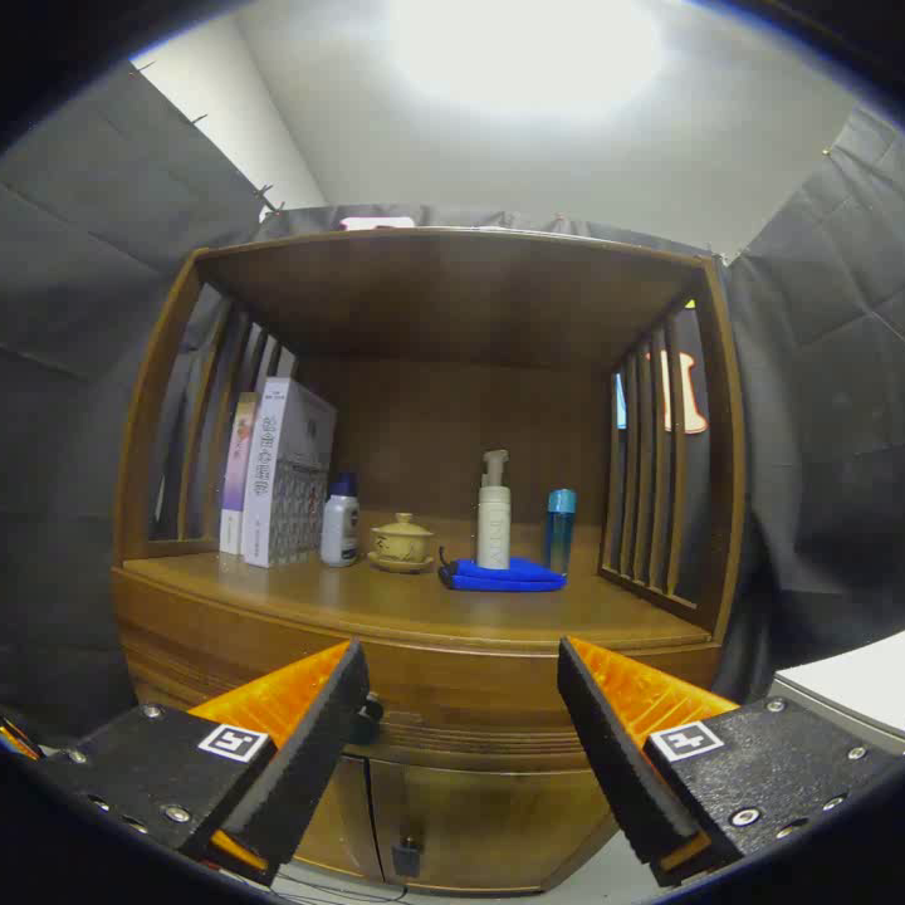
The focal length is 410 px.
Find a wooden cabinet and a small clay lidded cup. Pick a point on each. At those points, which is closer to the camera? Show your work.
Wooden cabinet: pixel (425, 704), depth ~ 25.8 cm
Small clay lidded cup: pixel (404, 539), depth ~ 51.1 cm
Compare the depths: 25.8 < 51.1
Closer: wooden cabinet
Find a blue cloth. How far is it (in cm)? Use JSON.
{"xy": [505, 576], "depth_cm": 45.8}
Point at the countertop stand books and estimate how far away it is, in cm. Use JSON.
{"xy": [274, 479], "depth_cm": 43.7}
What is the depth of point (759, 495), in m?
0.950
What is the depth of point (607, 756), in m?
0.073
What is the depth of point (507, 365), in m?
0.653
